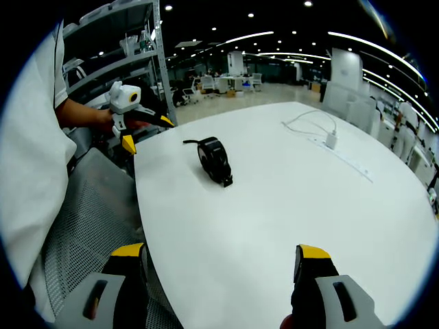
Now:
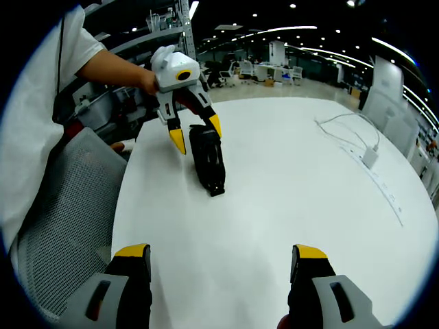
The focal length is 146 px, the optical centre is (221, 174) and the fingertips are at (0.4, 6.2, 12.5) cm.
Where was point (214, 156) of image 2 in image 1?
[223, 157]
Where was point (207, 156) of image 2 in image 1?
[220, 158]
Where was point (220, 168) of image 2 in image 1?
[227, 167]
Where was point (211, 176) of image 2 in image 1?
[222, 172]
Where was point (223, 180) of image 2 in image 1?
[230, 174]
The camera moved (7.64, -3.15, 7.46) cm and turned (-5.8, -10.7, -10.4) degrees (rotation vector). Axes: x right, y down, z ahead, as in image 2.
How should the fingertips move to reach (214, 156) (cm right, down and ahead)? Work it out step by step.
In image 1: (223, 157)
Lens distortion: small
Without the rotation = (223, 157) rotated by (5.8, 10.7, 10.4) degrees = (255, 144)
Shift in x = 255 - 214 = 41 px
Pixels from centre = 255 - 221 = 34 px
Depth = (focal length * move right - pixels from centre * move ahead) / shift = (146 * 7.64 - 34 * 7.46) / 41 = (1115.44 - 253.64) / 41 = 861.8 / 41 = 21.0 cm
Right of the camera = (x - centre x) * depth / focal length = (214 - 221) * 21.0 / 146 = -1.0 cm
Down from the camera = (y - centre y) * depth / focal length = (156 - 174) * 21.0 / 146 = -2.6 cm
Offset = (right, down, depth) - fingertips = (-1.0, -2.6, 21.0) - (0.4, 6.2, 12.5) = (-1.4, -8.8, 8.5) cm
Between the fingers? no
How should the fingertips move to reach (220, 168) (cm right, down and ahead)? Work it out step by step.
In image 1: (227, 167)
Lens distortion: small
Without the rotation = (227, 167) rotated by (5.8, 10.7, 10.4) degrees = (258, 156)
Shift in x = 258 - 220 = 38 px
Pixels from centre = 258 - 221 = 37 px
Depth = (focal length * move right - pixels from centre * move ahead) / shift = (146 * 7.64 - 37 * 7.46) / 38 = (1115.44 - 276.02) / 38 = 839.42 / 38 = 22.1 cm
Right of the camera = (x - centre x) * depth / focal length = (220 - 221) * 22.1 / 146 = -0.2 cm
Down from the camera = (y - centre y) * depth / focal length = (168 - 174) * 22.1 / 146 = -0.9 cm
Offset = (right, down, depth) - fingertips = (-0.2, -0.9, 22.1) - (0.4, 6.2, 12.5) = (-0.6, -7.1, 9.6) cm
Between the fingers? no
